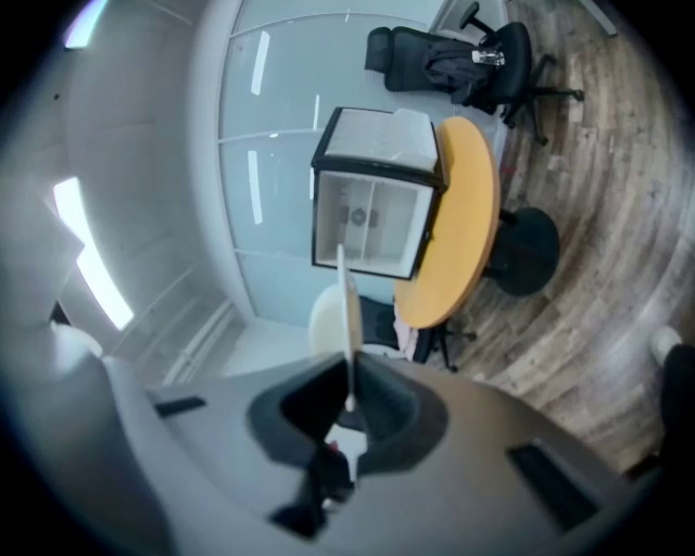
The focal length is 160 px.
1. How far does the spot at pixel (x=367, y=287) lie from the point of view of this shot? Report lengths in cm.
153.5 cm
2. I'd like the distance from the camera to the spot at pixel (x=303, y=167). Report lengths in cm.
105.2 cm
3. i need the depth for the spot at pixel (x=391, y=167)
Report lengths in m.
0.453 m
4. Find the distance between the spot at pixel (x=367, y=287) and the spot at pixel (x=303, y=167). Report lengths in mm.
1143 mm
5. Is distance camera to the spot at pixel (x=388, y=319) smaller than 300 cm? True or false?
true
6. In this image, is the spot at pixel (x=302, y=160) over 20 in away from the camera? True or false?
true
